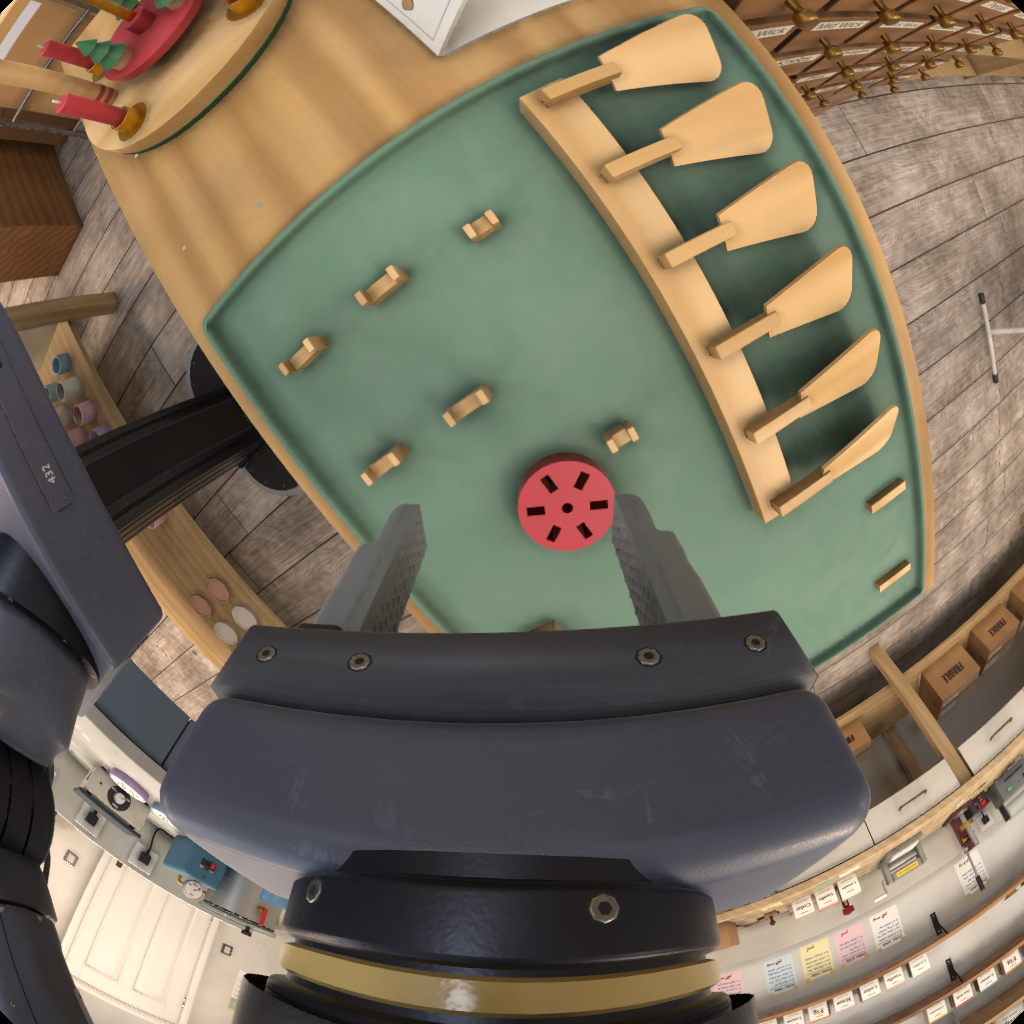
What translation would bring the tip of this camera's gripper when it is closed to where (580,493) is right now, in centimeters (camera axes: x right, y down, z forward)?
(3.6, -1.4, 7.4)

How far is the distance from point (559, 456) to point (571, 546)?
0.054m

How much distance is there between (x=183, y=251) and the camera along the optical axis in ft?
0.635

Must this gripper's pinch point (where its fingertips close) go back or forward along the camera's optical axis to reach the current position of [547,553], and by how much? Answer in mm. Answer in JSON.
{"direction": "forward", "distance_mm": 110}

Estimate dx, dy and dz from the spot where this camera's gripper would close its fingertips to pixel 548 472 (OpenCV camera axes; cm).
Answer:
(1.8, -2.5, 6.9)

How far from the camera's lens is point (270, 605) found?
1423 mm

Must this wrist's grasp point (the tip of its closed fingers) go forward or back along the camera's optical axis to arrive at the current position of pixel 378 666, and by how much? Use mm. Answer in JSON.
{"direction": "back", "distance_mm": 94}

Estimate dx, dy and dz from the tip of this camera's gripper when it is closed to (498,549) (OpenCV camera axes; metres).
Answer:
(-0.011, 0.020, 0.110)

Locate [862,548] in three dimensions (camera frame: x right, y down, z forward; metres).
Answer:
(0.281, 0.029, 0.265)

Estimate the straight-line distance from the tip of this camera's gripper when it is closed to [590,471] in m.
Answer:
0.084

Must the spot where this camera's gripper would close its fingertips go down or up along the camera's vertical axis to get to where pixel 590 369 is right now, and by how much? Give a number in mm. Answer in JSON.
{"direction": "up", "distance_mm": 81}

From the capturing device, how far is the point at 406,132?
0.159 m

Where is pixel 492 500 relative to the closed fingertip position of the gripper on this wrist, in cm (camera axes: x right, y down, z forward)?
(-1.4, -1.1, 9.5)

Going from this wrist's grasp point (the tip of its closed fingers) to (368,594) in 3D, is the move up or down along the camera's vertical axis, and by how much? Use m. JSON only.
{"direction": "down", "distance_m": 0.018}

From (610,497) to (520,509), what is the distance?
0.168ft

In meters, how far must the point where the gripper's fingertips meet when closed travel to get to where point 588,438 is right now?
0.098

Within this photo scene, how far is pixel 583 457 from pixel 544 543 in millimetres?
55

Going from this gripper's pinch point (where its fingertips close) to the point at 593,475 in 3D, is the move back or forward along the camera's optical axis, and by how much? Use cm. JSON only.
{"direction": "forward", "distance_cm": 6.9}

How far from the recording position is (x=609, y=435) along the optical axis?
0.230 m

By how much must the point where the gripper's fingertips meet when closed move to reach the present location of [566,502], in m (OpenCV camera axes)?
(0.029, -0.009, 0.077)
